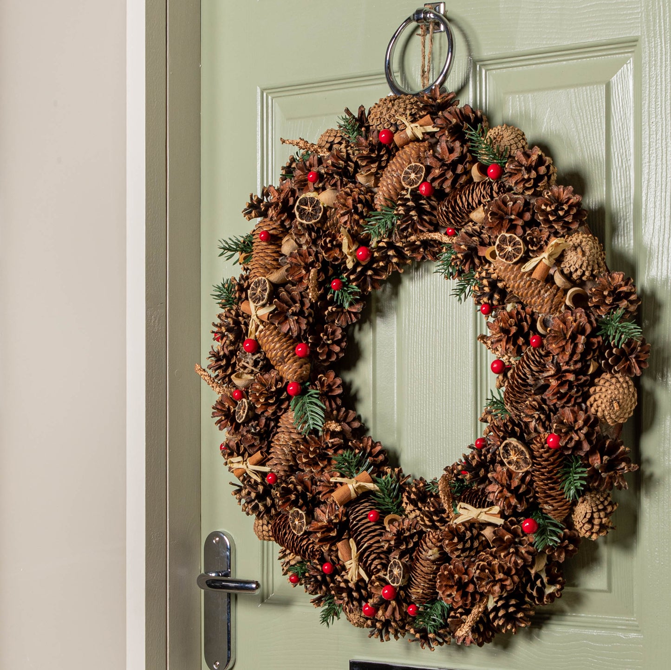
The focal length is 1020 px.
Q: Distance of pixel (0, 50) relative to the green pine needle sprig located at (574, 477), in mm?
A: 787
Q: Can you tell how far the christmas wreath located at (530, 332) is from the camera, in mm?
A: 1075
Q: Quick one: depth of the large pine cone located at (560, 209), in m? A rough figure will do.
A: 1.06
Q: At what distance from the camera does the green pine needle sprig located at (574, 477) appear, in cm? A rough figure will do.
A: 103
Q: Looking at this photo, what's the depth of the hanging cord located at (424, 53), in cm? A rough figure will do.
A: 118
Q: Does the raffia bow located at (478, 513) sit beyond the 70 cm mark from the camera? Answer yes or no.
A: Yes.
